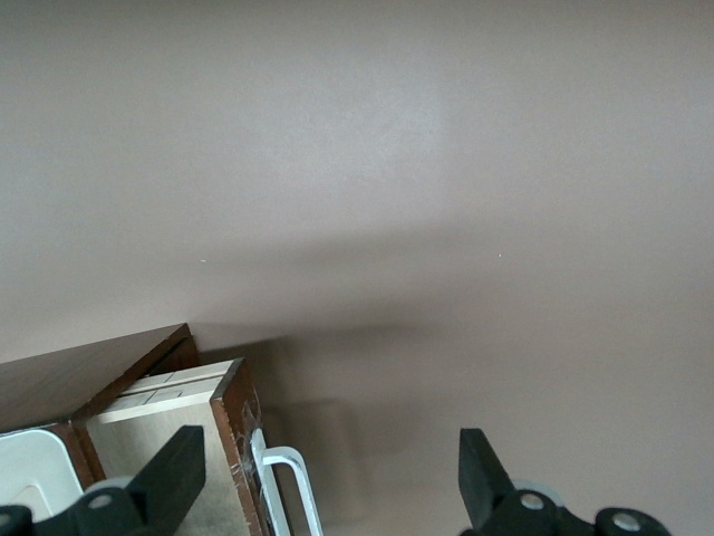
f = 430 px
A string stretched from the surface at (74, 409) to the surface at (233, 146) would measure 28.4 centimeters.
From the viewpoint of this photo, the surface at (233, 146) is 45.7 centimeters away.
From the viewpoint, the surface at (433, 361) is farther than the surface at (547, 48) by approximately 7.6 centimeters.
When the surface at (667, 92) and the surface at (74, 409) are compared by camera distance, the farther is the surface at (667, 92).
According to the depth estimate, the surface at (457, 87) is 44.5 centimeters from the camera.
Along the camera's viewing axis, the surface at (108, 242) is 48.0 centimeters out.
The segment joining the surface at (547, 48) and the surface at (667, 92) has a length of 13.6 centimeters.
